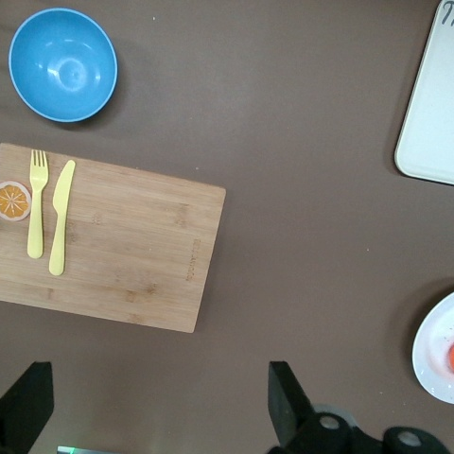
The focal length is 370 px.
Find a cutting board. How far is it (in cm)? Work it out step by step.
Location: (142, 227)
Opposite edges: (88, 315), (118, 166)
Size in pixels = √((118 - 88)² + (315 - 166)²) = 152 px
Physical size ≈ 23.7 cm
Depth = focal length · physical size / size in pixels = 370 · 23.7 / 152 = 57.7 cm
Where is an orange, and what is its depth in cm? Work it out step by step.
Location: (9, 194)
Opposite edges: (11, 181), (11, 219)
Size in pixels = 219 - 181 = 38 px
Physical size ≈ 5.6 cm
Depth = focal length · physical size / size in pixels = 370 · 5.6 / 38 = 54.5 cm
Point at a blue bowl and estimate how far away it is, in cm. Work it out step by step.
Location: (62, 57)
Opposite edges: (25, 102), (99, 27)
Size in pixels = √((99 - 25)² + (102 - 27)²) = 105 px
Physical size ≈ 13.4 cm
Depth = focal length · physical size / size in pixels = 370 · 13.4 / 105 = 47.2 cm
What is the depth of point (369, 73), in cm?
53.3
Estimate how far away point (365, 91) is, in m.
0.538
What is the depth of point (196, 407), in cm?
63.4
